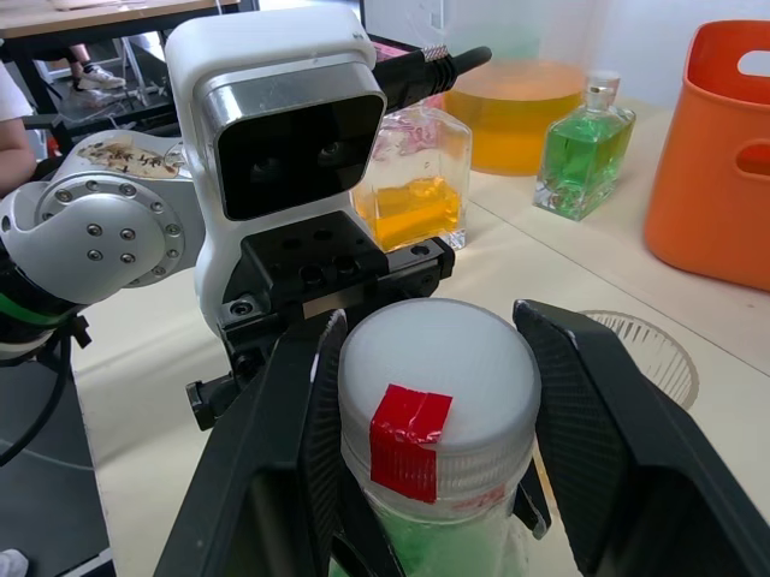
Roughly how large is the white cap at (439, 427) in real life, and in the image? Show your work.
True span ≈ 4.1 cm
Edge pixels: (439, 299), (439, 517)
Span in the image = 517 − 299 = 218 px
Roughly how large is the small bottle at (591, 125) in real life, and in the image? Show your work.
True span ≈ 13.7 cm
Edge pixels: (563, 215), (608, 72)
Span in the image = √((608 − 563)² + (215 − 72)²) = 150 px
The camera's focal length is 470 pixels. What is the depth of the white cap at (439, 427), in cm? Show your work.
Distance from the camera = focal length × true span / span in the image = 470 × 4.1 / 218 = 8.8 cm
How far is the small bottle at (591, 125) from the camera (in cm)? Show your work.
Distance from the camera = focal length × true span / span in the image = 470 × 13.7 / 150 = 42.9 cm
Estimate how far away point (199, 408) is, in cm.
13.8
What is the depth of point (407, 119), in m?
0.377
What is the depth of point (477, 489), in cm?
7.7
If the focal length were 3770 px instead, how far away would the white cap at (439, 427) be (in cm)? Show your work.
Distance from the camera = focal length × true span / span in the image = 3770 × 4.1 / 218 = 70.9 cm
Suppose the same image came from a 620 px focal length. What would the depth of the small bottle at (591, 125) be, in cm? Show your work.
Distance from the camera = focal length × true span / span in the image = 620 × 13.7 / 150 = 56.6 cm
